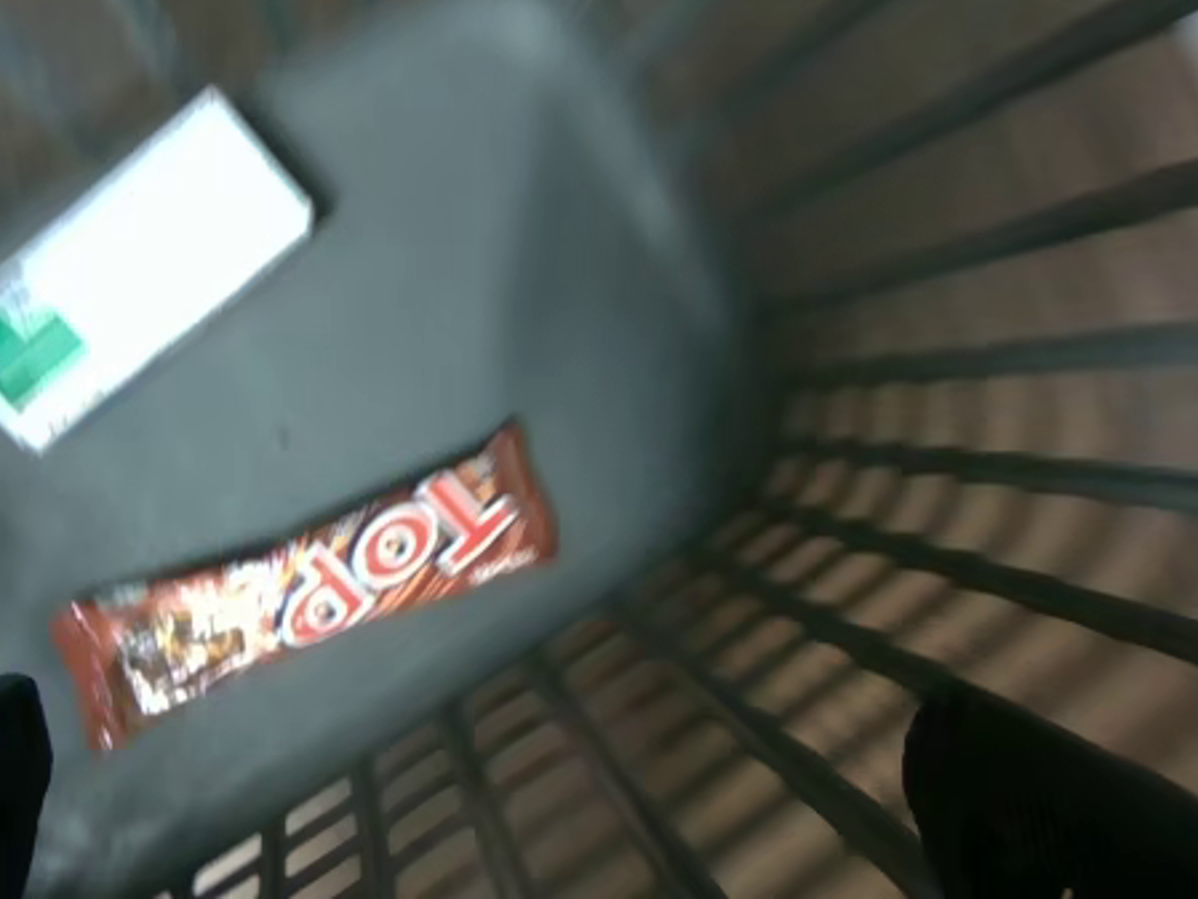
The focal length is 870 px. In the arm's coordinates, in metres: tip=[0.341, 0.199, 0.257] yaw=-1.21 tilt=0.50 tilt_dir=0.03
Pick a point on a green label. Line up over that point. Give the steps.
Green label: at (22, 348)
Going straight down, the gripper lands at: (369, 521)
Gap right in the picture ≈ -0.116 m
Gap up in the picture ≈ 0.059 m
Picture right, in the arm's axes = (cos(yaw), sin(yaw)) = (cos(-1.21), sin(-1.21)) = (0.353, -0.936)
Picture up, in the arm's axes = (-sin(yaw), cos(yaw)) = (0.936, 0.353)
Move = gap right × picture right + gap up × picture up = -0.116 × (0.353, -0.936) + 0.059 × (0.936, 0.353) = (0.014, 0.129) m
Target = tip + move = (0.341, 0.199) + (0.014, 0.129) = (0.355, 0.328) m
Distance to move = √(0.014² + 0.129²) = 0.130 m
Lined up before the move (within 0.02 m)? 0.130 ≥ 0.02, so no
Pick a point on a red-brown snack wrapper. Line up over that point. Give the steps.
Red-brown snack wrapper: at (169, 633)
Going straight down, the gripper lands at: (369, 521)
Gap right in the picture ≈ -0.071 m
Gap up in the picture ≈ -0.041 m
Picture right, in the arm's axes = (cos(yaw), sin(yaw)) = (cos(-1.21), sin(-1.21)) = (0.353, -0.936)
Picture up, in the arm's axes = (-sin(yaw), cos(yaw)) = (0.936, 0.353)
Move = gap right × picture right + gap up × picture up = -0.071 × (0.353, -0.936) + (-0.041) × (0.936, 0.353) = (-0.063, 0.052) m
Target = tip + move = (0.341, 0.199) + (-0.063, 0.052) = (0.278, 0.251) m
Distance to move = √((-0.063)² + 0.052²) = 0.082 m
Lined up before the move (within 0.02 m)? 0.082 ≥ 0.02, so no
